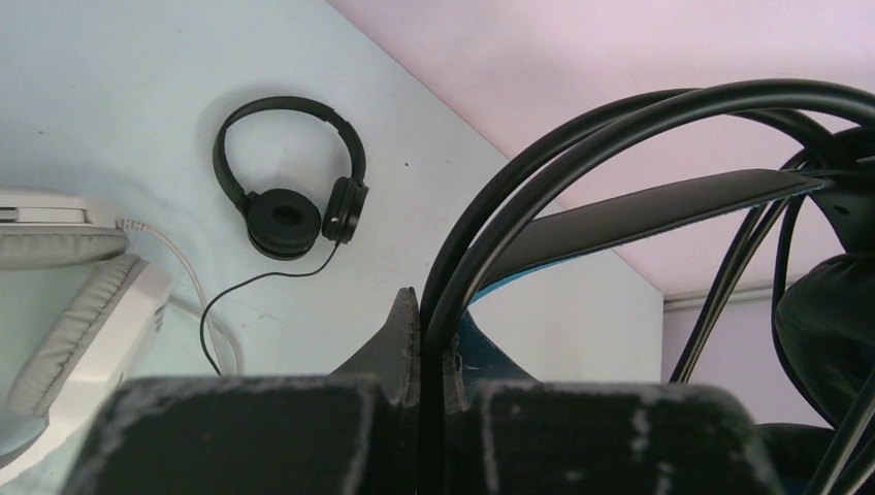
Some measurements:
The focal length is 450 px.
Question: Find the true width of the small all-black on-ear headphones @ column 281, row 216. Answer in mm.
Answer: 157 millimetres

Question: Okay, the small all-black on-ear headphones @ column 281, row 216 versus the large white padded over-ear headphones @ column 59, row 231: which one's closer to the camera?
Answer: the large white padded over-ear headphones

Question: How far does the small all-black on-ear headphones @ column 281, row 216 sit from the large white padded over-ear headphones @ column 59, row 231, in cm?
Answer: 17.7 centimetres

